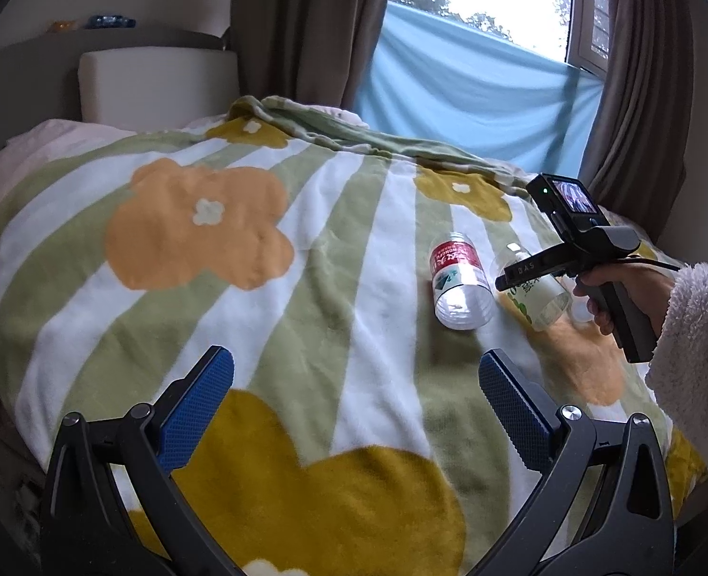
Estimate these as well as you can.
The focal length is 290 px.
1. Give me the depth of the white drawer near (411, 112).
Not visible
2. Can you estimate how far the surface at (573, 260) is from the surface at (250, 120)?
76.4cm
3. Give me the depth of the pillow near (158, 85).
51.9cm
